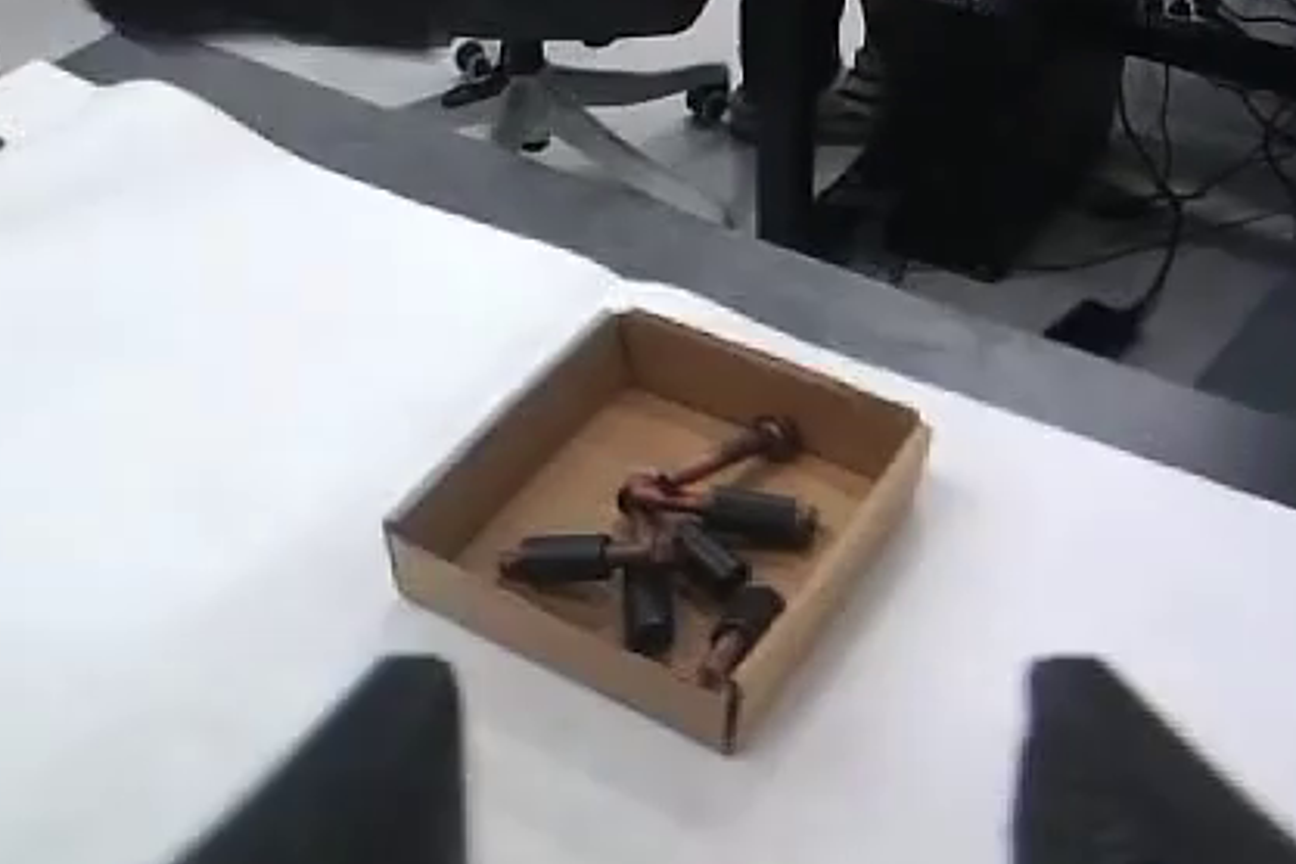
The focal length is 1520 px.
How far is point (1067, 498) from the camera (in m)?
0.62
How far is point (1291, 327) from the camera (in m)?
1.18
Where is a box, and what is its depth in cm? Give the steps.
Pixel: (501, 477)
Edges: (491, 419), (847, 597)
Apparent span = √((847 − 491)² + (597 − 419)²) = 398 px
True span ≈ 15.7 cm
Distance = focal length × true span ÷ apparent span = 1520 × 15.7 ÷ 398 = 60.0 cm
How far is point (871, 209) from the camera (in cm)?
192.7
